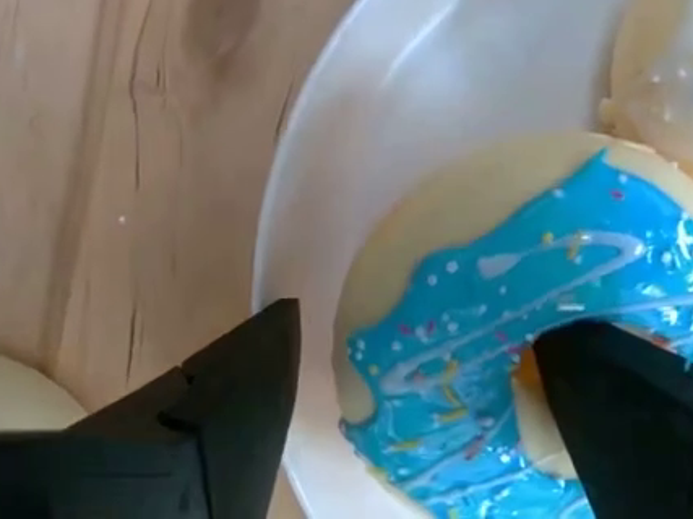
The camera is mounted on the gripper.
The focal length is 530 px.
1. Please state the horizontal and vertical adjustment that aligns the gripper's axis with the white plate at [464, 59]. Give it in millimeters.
11 millimeters to the right, then 49 millimeters up
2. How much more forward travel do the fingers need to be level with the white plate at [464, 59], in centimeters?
3.8 centimeters
